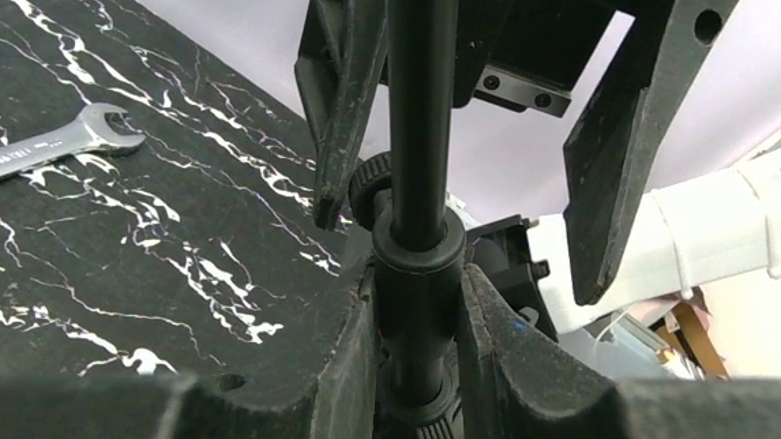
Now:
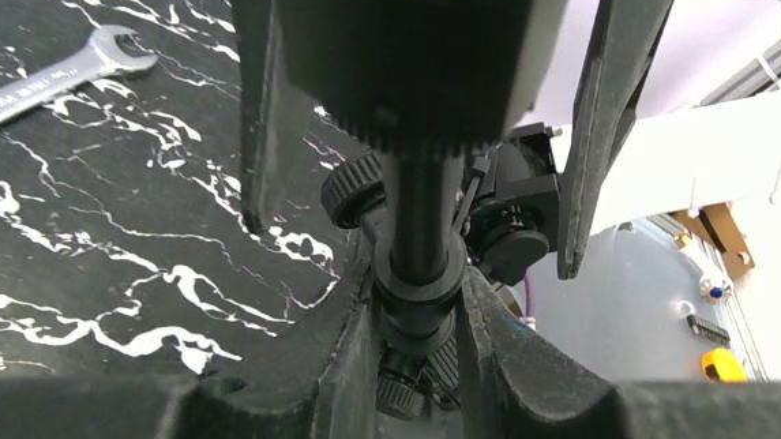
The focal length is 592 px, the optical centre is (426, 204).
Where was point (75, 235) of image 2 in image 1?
[32, 308]
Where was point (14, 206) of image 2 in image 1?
out of view
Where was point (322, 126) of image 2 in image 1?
[303, 216]
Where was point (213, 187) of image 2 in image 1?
[187, 269]
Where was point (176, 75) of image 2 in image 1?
[162, 156]
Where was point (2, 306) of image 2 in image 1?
out of view
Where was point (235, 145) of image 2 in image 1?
[214, 229]
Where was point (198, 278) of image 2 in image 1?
[160, 364]
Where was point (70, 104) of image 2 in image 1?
[48, 175]
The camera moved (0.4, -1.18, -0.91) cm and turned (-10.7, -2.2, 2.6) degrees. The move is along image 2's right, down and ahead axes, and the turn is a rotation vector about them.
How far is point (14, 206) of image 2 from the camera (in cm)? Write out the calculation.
Match in image 1: out of view, so can't triangulate
Depth ≈ 31.3 cm
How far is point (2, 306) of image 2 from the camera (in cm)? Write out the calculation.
Match in image 1: out of view, so can't triangulate
Depth ≈ 28.2 cm
